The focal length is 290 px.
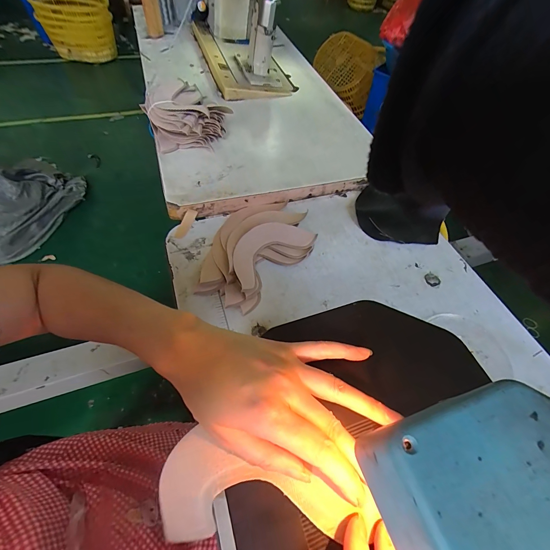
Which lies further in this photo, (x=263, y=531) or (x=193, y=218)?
(x=193, y=218)

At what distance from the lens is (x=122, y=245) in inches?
58.52

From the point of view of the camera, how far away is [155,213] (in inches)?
56.18

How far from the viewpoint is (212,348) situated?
20.8cm

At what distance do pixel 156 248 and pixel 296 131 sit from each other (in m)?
1.035

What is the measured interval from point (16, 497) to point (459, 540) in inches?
19.07

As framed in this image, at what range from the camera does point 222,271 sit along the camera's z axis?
487mm

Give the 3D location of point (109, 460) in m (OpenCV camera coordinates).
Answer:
(-0.245, 0.274, 0.425)

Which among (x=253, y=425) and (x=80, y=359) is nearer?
(x=253, y=425)

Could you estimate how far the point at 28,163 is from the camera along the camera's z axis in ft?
5.959

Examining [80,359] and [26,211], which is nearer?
[80,359]

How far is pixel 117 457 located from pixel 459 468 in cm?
48.7

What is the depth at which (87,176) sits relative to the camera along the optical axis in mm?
1802

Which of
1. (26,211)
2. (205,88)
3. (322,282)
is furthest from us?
(26,211)

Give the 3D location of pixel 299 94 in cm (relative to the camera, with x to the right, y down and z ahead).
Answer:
(7.3, -53.6, 85.3)

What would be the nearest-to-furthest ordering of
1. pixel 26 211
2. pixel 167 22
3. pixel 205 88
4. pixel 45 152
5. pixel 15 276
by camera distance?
pixel 15 276, pixel 205 88, pixel 167 22, pixel 26 211, pixel 45 152

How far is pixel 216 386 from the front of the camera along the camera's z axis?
190 mm

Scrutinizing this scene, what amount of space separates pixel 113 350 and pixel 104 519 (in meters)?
0.606

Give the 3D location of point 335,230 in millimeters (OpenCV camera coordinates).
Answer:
(122, -91, 583)

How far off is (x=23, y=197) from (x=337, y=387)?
175.3cm

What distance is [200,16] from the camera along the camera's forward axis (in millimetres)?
1014

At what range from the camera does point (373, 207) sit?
2.086ft

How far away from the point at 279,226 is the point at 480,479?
47.8 cm
